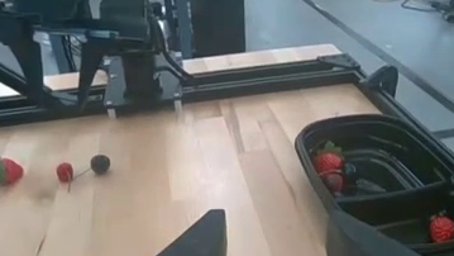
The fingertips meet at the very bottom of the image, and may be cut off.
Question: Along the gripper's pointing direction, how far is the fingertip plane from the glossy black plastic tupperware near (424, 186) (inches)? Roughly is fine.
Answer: 12 in

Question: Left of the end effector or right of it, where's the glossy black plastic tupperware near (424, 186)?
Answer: Right

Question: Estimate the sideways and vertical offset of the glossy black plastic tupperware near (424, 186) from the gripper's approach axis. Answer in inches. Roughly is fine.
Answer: 7 in to the right, 4 in down

